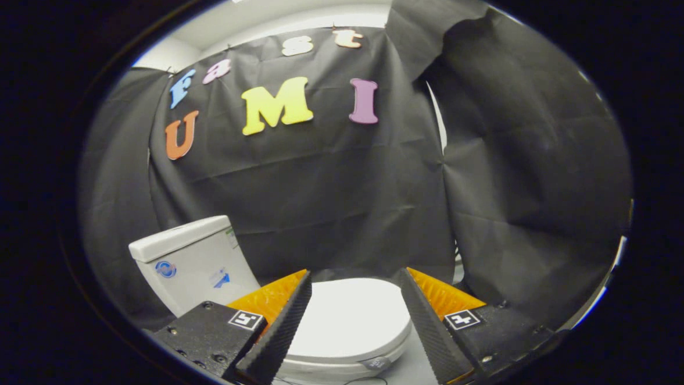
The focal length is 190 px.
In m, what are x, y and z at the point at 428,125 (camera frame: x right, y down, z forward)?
(0.475, -0.439, 0.907)

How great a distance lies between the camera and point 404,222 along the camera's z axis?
0.959 m

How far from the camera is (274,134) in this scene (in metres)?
0.898

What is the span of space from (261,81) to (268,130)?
40.7 cm

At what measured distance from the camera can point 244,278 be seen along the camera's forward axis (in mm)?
483

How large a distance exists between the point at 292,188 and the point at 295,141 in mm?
278

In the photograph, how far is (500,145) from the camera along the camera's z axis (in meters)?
0.478

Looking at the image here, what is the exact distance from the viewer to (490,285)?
0.487 m

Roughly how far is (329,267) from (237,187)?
2.407ft

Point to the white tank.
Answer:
(193, 260)

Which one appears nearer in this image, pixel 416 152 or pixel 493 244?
pixel 493 244

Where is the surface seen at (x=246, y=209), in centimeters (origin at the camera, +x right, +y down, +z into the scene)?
(-53.8, 10.0, 94.6)

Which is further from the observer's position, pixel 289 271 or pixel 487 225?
pixel 289 271

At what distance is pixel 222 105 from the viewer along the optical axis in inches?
32.32

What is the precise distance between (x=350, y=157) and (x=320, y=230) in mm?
481

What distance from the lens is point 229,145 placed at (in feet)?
2.854

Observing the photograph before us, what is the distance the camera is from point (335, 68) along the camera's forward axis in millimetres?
885
